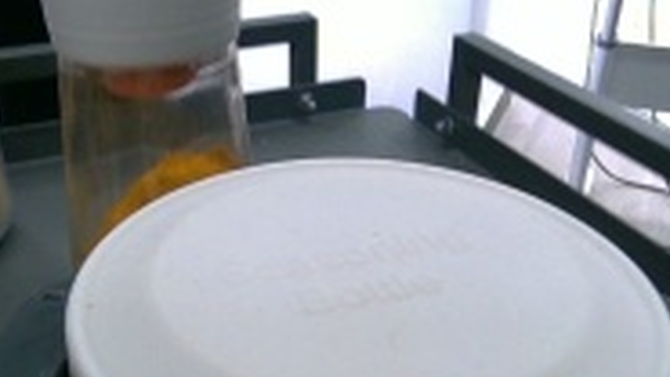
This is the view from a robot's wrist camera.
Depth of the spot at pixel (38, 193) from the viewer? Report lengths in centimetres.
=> 31 cm
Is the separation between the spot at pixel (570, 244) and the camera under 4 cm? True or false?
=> False
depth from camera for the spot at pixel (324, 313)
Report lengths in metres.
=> 0.07 m
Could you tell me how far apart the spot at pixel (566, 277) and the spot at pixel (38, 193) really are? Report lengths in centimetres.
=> 27 cm
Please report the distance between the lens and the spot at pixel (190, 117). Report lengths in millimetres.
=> 204 mm
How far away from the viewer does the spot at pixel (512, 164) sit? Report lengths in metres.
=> 0.32 m
